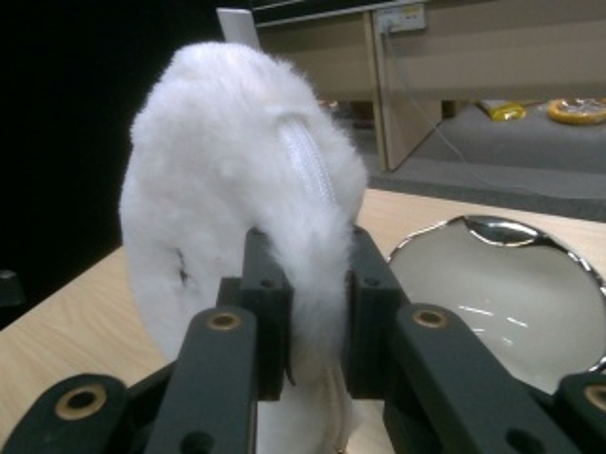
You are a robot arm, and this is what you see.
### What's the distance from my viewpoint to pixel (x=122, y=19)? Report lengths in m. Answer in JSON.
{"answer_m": 1.030}

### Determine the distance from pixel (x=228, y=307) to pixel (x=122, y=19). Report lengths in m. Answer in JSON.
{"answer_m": 1.198}

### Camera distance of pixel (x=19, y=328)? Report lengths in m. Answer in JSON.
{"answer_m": 0.443}

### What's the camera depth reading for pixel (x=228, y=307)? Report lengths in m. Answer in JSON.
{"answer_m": 0.073}

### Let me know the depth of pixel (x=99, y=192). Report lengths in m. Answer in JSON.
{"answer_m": 1.017}

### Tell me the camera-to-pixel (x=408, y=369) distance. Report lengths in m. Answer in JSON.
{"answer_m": 0.068}

